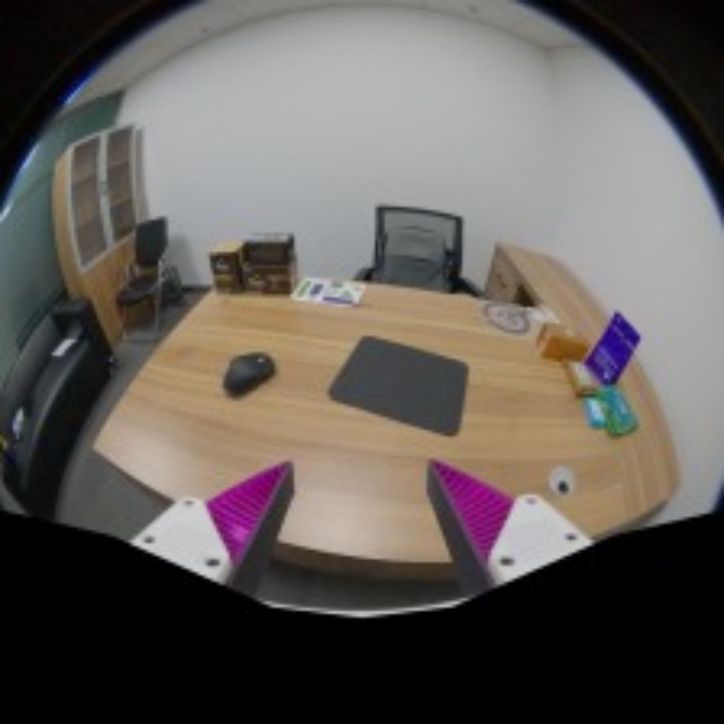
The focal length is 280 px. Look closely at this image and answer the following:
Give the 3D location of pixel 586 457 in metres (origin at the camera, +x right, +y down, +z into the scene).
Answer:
(0.478, 0.206, 0.427)

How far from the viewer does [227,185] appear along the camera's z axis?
1.61 meters

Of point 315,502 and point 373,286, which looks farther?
point 373,286

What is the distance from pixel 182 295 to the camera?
2.05 metres

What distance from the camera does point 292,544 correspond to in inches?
12.80

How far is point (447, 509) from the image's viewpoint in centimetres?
11.1

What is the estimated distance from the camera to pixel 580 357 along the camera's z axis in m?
0.62

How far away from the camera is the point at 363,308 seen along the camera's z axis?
0.76 metres

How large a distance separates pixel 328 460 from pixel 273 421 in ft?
0.41

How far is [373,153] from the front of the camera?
141.6 cm

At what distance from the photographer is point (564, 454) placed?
0.44 meters

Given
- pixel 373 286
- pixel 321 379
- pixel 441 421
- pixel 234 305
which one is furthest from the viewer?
pixel 373 286

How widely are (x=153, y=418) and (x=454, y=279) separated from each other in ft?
4.20

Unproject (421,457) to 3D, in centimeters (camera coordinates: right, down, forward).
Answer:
(9.9, 16.1, 44.5)

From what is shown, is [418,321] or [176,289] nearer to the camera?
[418,321]

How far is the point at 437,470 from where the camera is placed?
0.14 meters

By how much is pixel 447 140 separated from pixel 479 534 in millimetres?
1917

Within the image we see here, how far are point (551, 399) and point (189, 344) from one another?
0.89m

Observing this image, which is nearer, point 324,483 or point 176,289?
point 324,483

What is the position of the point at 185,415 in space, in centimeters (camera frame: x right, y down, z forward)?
(-34.5, 10.7, 46.7)

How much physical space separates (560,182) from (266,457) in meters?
2.20

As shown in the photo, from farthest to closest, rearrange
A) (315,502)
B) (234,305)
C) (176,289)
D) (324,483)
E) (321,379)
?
(176,289) → (234,305) → (321,379) → (324,483) → (315,502)

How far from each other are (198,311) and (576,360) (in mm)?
1103
